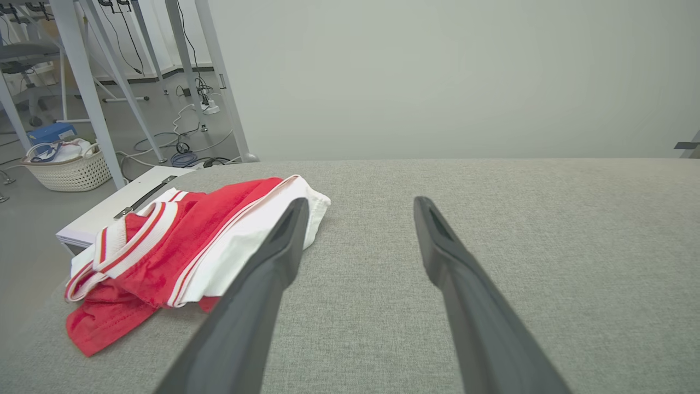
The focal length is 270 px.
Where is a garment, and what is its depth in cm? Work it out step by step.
Position in the image: (171, 253)
Endpoints: (66, 321), (305, 181)
Apparent size = √((305 − 66)² + (321 − 181)²) = 277 px
Physical size ≈ 25.2 cm
Depth = focal length × physical size ÷ apparent size = 270 × 25.2 ÷ 277 = 24.6 cm
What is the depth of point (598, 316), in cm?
21.5
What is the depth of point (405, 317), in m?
0.23
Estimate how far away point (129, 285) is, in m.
0.21
